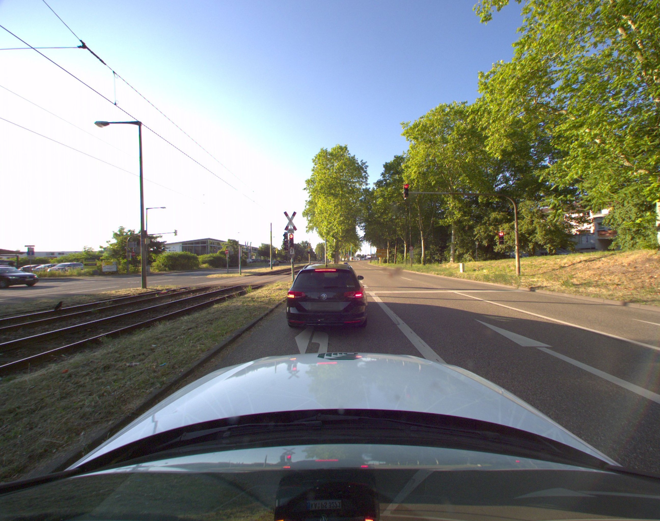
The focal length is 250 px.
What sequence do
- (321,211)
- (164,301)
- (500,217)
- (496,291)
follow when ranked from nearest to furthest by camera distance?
(164,301) → (496,291) → (500,217) → (321,211)

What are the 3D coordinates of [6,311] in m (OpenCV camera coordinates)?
(-10.90, 1.73, 8.20)

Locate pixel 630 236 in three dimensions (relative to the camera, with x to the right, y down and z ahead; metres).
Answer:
(20.19, -1.54, 16.86)

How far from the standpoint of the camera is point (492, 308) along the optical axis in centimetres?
764

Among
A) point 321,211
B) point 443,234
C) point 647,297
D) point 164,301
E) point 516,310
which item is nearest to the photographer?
point 516,310

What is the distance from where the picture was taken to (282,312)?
746 centimetres

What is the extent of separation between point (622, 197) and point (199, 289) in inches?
983

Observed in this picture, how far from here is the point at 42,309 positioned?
28.7 feet

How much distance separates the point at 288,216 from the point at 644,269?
17222 millimetres

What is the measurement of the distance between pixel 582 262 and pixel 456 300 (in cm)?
1107

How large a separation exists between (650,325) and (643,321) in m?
0.51

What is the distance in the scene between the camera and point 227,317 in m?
6.30

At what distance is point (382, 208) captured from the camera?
48.2 metres

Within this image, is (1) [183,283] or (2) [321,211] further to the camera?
(2) [321,211]

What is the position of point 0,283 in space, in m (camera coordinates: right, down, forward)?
(-25.31, 1.85, 18.69)

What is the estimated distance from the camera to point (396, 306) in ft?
26.8

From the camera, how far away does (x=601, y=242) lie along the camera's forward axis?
4075 cm

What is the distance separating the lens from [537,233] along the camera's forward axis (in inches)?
945

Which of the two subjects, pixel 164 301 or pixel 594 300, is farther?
pixel 164 301

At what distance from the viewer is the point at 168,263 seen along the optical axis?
45738 millimetres

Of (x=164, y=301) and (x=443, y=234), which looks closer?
(x=164, y=301)

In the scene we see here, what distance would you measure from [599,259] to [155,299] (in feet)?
74.2

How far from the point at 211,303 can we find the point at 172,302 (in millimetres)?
2560
